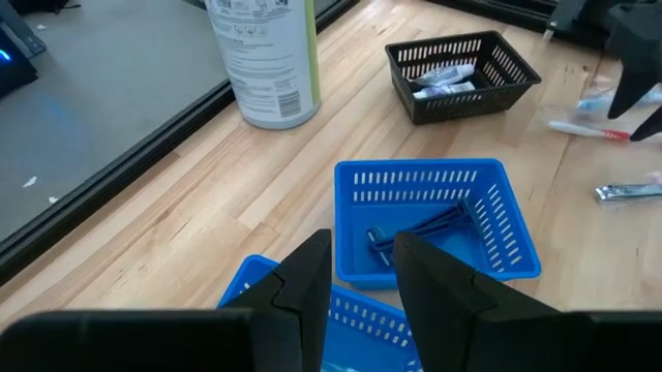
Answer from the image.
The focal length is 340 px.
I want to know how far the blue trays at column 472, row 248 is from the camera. Roughly 31.8 cm from the viewpoint.
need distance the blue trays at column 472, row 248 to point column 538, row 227 Around 7.5 cm.
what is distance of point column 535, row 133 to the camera Maybe 40.4 cm.
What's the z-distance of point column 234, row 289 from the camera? The camera is 24.7 cm from point column 234, row 289.
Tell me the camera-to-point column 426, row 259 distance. About 8.1 cm.
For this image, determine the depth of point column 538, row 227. The camera is 33.0 cm from point column 538, row 227.
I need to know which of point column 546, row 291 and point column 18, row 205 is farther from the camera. Point column 18, row 205 is deeper.
